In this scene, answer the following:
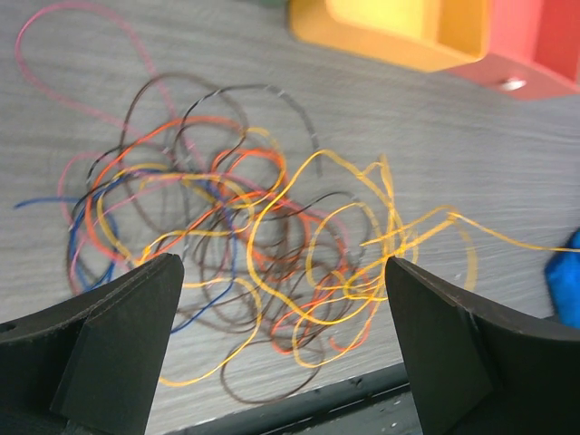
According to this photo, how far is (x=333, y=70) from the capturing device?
12.62 inches

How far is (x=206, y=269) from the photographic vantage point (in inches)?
11.23

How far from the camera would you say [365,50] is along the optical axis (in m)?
0.313

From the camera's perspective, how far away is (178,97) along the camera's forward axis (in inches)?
10.16

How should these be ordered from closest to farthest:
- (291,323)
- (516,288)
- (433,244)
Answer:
(291,323), (433,244), (516,288)

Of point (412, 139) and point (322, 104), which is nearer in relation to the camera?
point (322, 104)

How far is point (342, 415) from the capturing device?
38.6cm

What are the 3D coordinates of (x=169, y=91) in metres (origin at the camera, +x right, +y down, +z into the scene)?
(-0.087, -0.092, 0.255)

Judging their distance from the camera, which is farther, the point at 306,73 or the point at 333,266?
the point at 333,266

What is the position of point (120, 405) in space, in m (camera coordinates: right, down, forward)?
(-0.046, 0.050, 0.094)

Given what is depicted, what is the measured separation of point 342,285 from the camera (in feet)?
1.167

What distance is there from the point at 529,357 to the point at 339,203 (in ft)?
0.932

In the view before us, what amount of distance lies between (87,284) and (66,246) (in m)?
0.030

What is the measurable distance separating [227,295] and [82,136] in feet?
0.524

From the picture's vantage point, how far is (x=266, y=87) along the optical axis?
0.955 ft

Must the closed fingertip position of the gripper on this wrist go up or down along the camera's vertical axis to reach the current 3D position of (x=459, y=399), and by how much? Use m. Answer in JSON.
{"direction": "down", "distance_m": 0.025}

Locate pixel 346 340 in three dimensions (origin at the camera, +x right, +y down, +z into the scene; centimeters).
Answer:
(5.8, 12.6, 37.1)

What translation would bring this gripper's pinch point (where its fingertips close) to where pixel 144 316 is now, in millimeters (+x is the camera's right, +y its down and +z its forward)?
(-42, 12, -40)

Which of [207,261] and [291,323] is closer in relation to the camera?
[207,261]

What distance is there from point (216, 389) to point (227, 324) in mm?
58

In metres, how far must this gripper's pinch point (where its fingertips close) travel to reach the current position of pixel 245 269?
0.158

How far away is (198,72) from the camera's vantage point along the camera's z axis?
0.263m

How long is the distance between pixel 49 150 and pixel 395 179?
30.5 cm

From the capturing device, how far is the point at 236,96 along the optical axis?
0.280m

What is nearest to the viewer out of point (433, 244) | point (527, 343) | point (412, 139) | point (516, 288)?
point (527, 343)

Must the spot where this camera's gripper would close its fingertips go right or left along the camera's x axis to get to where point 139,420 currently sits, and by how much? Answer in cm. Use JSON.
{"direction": "left", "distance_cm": 4.3}

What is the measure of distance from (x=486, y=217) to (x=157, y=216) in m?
0.410
